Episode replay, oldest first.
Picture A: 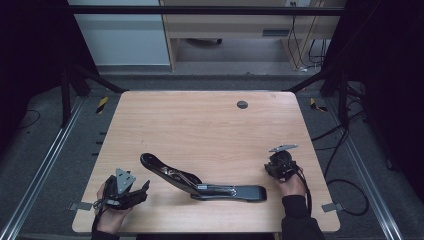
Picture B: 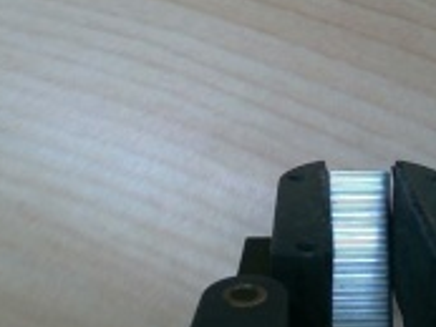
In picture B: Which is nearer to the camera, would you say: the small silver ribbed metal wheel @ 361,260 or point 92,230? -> The small silver ribbed metal wheel @ 361,260
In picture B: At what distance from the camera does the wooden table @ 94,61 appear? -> 144 millimetres
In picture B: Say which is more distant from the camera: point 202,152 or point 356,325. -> Point 202,152
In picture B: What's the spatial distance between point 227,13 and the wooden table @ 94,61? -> 35 millimetres
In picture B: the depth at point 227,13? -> 142 millimetres
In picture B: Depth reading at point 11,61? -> 148 millimetres
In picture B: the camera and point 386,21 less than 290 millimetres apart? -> Yes
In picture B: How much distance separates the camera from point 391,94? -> 128 millimetres
